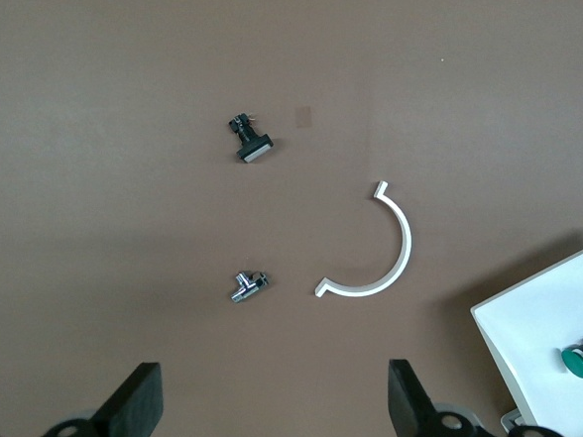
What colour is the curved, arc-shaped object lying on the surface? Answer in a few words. White
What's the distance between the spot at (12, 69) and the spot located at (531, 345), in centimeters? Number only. 82.7
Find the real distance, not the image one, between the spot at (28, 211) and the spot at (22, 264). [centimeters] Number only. 8.2
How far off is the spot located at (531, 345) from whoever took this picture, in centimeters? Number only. 50.9
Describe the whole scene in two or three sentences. A plain brownish surface holds a few scattered items: a small black part with a pale flat edge, a shiny metal T-shaped piece and a white curved bar. At the right edge is part of a white box-like object with a round green piece on it. Two dark gripper fingers reach in from the bottom of the view.
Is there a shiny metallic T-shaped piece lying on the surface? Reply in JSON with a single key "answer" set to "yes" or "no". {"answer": "yes"}
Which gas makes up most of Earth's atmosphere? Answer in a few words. Nitrogen
